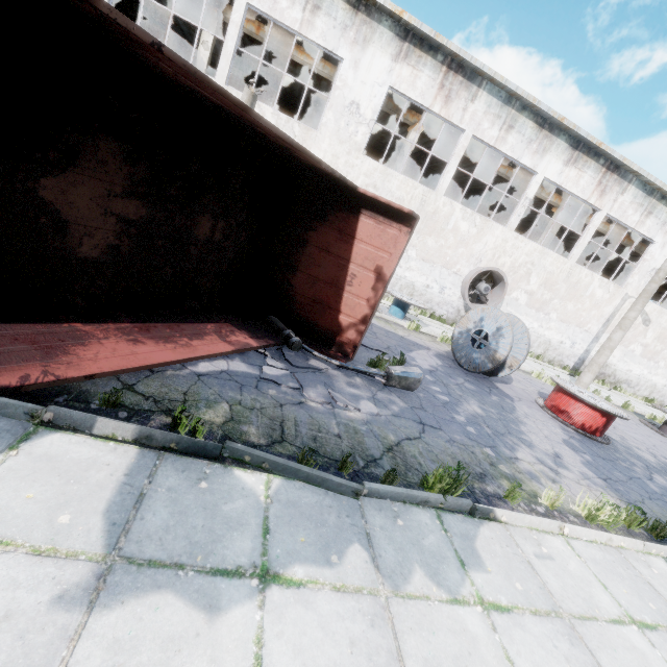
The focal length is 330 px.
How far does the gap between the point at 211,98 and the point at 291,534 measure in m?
4.28

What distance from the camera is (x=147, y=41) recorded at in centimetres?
248

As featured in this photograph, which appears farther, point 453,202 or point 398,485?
point 453,202

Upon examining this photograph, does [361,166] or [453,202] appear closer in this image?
[361,166]

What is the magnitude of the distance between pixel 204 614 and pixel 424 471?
3.13 m

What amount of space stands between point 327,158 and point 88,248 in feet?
38.7

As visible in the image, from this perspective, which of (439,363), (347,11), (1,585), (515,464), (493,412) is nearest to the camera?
(1,585)

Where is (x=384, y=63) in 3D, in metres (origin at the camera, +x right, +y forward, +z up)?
(1.94, 12.83, 10.40)

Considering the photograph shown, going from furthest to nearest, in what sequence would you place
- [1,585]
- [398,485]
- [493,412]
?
[493,412] > [398,485] > [1,585]

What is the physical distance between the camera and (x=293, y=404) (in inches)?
184

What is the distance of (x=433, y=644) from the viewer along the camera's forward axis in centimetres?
245

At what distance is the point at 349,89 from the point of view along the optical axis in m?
13.0

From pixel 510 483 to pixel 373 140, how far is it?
3016cm

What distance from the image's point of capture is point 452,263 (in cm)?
1620

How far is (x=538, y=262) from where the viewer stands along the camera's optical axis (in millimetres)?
16812

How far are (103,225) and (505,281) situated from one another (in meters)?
16.6

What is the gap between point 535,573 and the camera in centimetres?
355

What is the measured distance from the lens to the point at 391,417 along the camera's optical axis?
18.1 ft

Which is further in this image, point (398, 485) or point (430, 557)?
point (398, 485)

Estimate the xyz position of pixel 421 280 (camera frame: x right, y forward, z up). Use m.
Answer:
(4.31, 16.31, 2.57)

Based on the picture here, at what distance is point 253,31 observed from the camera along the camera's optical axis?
1420cm

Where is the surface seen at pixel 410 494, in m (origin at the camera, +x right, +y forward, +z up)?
(0.85, 3.71, -1.79)

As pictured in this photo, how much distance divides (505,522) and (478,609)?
1470mm
